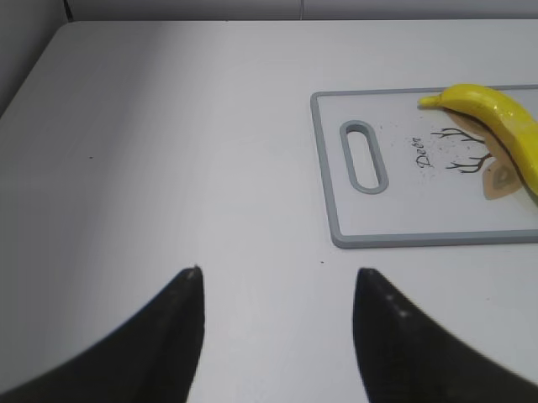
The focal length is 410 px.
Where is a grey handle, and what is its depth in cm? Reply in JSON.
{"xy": [350, 126], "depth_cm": 49.2}
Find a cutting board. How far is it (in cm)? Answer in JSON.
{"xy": [414, 176], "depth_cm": 43.9}
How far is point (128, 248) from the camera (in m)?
0.394
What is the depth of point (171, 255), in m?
0.388
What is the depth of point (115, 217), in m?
0.417
